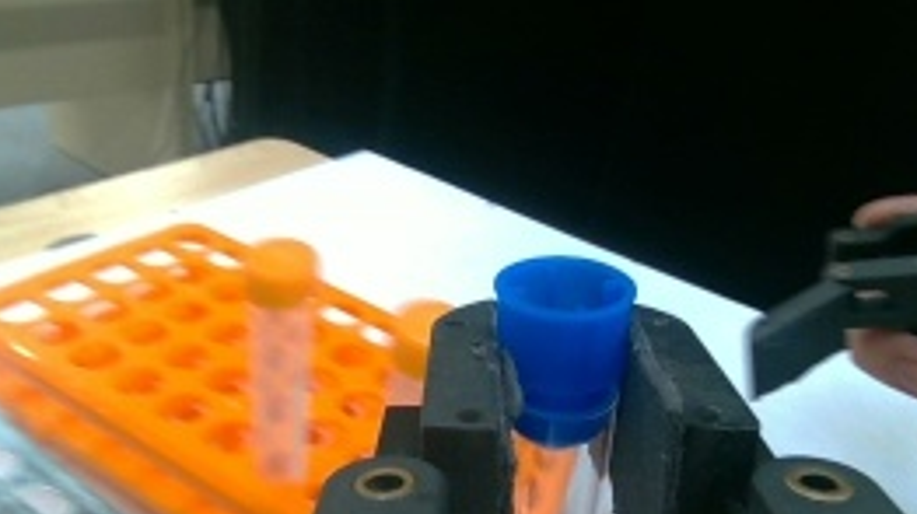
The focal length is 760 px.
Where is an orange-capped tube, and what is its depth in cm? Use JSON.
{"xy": [281, 267], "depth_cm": 19.8}
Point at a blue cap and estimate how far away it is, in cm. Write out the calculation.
Location: (572, 393)
Opposite edges: (509, 349), (624, 349)
Apparent span = 624 − 509 = 115 px
True span ≈ 1.5 cm
Depth = focal length × true span ÷ apparent span = 760 × 1.5 ÷ 115 = 9.9 cm
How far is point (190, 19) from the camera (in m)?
1.652
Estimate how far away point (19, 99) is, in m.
1.487
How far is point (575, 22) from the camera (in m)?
1.123
